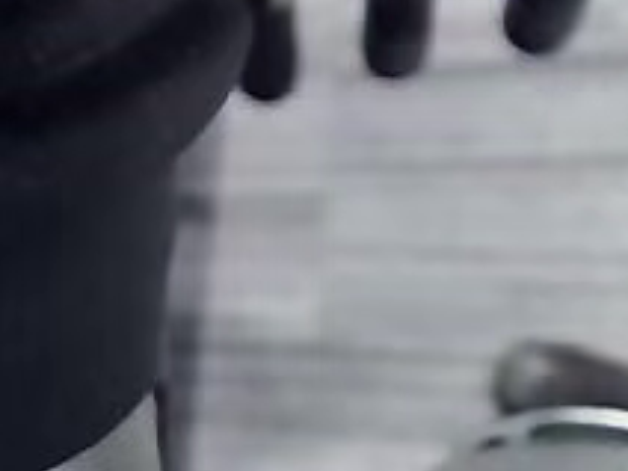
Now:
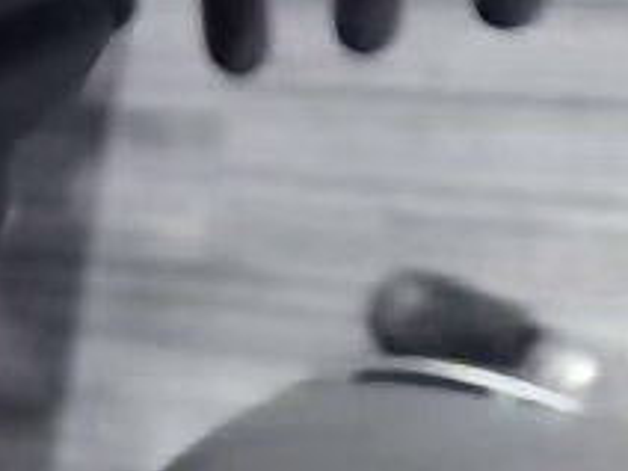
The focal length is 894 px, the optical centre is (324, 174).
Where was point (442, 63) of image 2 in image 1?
[544, 127]
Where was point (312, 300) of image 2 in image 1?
[433, 377]
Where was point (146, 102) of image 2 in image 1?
[245, 187]
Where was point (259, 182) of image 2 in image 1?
[369, 258]
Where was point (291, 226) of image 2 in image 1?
[406, 301]
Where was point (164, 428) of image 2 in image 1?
out of view
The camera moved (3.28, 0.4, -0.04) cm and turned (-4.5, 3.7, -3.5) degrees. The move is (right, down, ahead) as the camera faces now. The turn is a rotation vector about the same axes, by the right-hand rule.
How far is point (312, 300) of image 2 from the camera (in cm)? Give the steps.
In image 1: (433, 377)
Lens distortion: small
Corrected for the turn = (433, 377) rotated by (4.5, -3.7, 3.5) degrees = (363, 308)
Disparity in x = 363 − 312 = 51 px
Pixels from centre = 363 − 324 = 39 px
Depth = (focal length × move right − pixels from centre × move ahead) / disparity = (894 × 3.28 − 39 × (-0.04)) / 51 = (2932.32 − (-1.56)) / 51 = 2933.88 / 51 = 57.5 cm
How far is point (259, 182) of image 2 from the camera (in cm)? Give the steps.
In image 1: (369, 258)
Lens distortion: small
Corrected for the turn = (369, 258) rotated by (4.5, -3.7, 3.5) degrees = (308, 188)
Disparity in x = 308 − 259 = 49 px
Pixels from centre = 308 − 324 = -16 px
Depth = (focal length × move right − pixels from centre × move ahead) / disparity = (894 × 3.28 − (-16) × (-0.04)) / 49 = (2932.32 − 0.64) / 49 = 2931.68 / 49 = 59.8 cm
